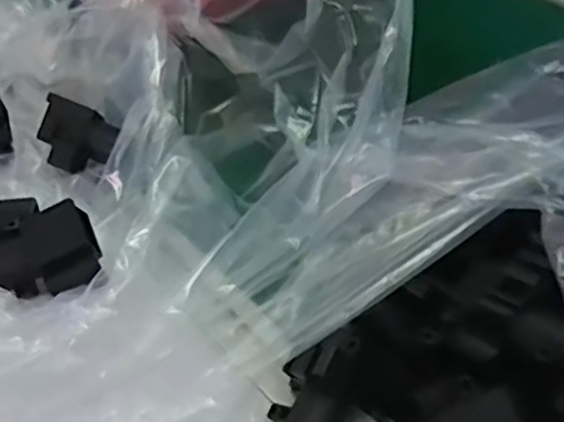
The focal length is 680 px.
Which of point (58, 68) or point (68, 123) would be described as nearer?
point (68, 123)

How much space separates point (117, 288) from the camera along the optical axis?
1.233ft

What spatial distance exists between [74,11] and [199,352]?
1.005 ft

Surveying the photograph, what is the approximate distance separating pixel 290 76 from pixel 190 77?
114 millimetres

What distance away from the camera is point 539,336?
359 mm

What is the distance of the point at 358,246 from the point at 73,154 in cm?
22.3

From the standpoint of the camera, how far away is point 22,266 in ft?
1.395

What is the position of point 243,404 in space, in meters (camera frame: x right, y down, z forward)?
(-0.022, 0.110, 0.377)

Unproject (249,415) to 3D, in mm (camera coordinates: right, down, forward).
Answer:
(-19, 116, 375)

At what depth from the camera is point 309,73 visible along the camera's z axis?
1.625ft

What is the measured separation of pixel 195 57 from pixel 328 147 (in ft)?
0.591

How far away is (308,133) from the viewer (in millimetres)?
479

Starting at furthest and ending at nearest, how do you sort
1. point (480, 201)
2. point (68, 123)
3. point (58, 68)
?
1. point (58, 68)
2. point (68, 123)
3. point (480, 201)

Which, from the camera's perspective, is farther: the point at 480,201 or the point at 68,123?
the point at 68,123

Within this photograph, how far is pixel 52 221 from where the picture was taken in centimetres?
42.4

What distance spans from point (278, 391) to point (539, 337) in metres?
0.143

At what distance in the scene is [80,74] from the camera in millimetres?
582

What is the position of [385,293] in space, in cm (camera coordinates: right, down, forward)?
(5.5, 4.6, 37.4)

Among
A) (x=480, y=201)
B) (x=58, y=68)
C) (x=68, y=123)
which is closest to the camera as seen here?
(x=480, y=201)

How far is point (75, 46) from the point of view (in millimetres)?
556

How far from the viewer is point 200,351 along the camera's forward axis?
38.6cm

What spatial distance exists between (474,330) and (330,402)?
0.084 metres
